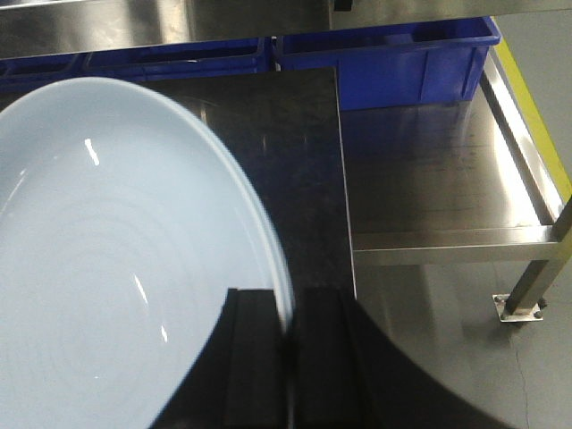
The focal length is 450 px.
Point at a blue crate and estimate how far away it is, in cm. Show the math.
Pixel: (134, 66)
Opposite edges: (83, 69), (271, 54)
Size in pixels = sqrt((271 - 83)**2 + (69 - 54)**2) = 189 px
Physical size ~ 40.9 cm
Distance from the camera = focal length * physical size / size in pixels = 450 * 40.9 / 189 = 97.4 cm
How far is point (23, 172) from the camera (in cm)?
17.9
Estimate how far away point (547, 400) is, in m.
0.976
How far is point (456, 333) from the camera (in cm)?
109.9
